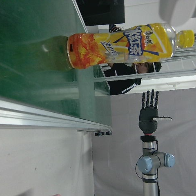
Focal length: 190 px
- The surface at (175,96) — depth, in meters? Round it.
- That's 1.48 m.
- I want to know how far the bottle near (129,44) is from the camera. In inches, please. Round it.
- It's about 13 in away.
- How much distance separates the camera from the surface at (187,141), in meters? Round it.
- The depth is 1.42 m.
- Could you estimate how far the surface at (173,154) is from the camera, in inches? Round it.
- The depth is 56 in.
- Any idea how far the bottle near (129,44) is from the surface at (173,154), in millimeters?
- Around 1320 mm.
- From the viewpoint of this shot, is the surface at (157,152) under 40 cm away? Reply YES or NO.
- NO
